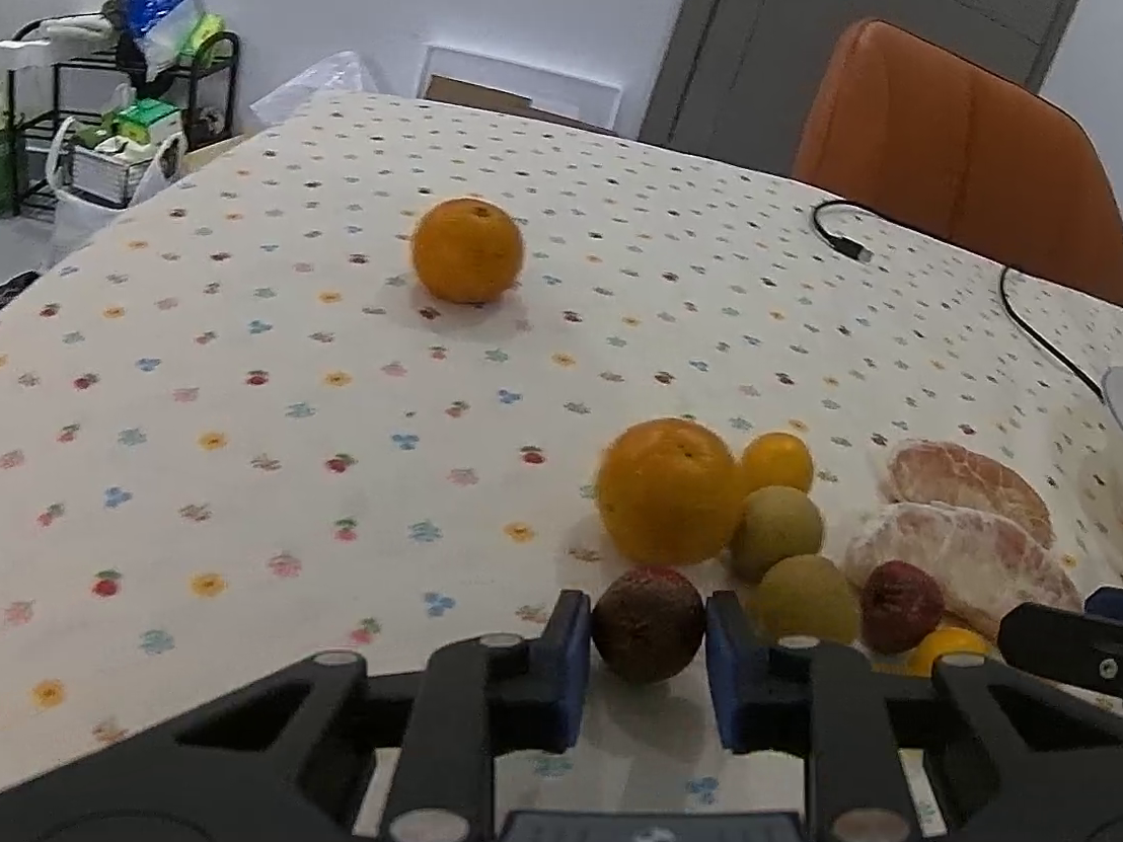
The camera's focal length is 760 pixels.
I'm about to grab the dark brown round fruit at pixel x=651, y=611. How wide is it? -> 23 mm
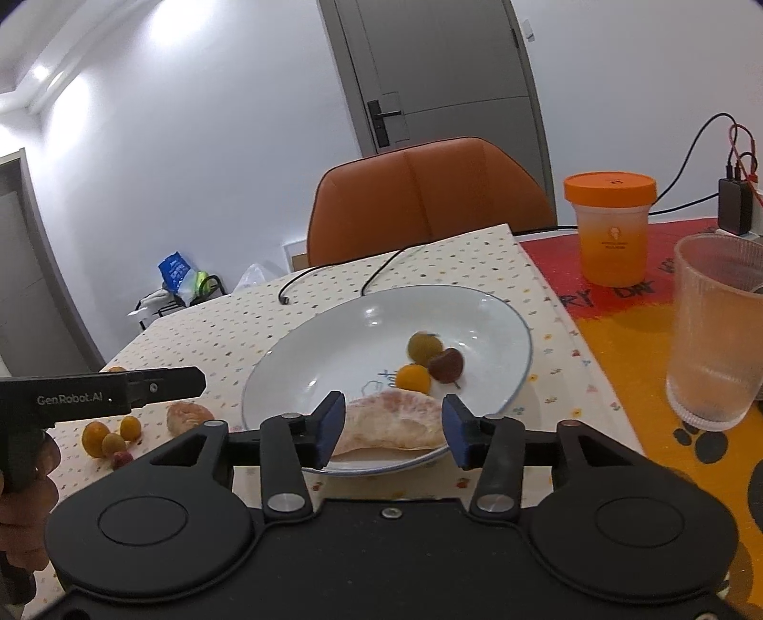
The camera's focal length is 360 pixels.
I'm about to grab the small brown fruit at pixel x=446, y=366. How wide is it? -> 25 mm
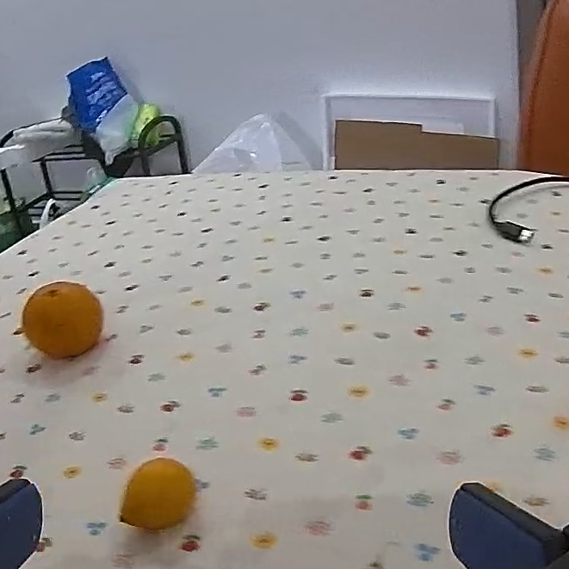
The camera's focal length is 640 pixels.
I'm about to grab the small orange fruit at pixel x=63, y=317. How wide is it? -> 43 mm
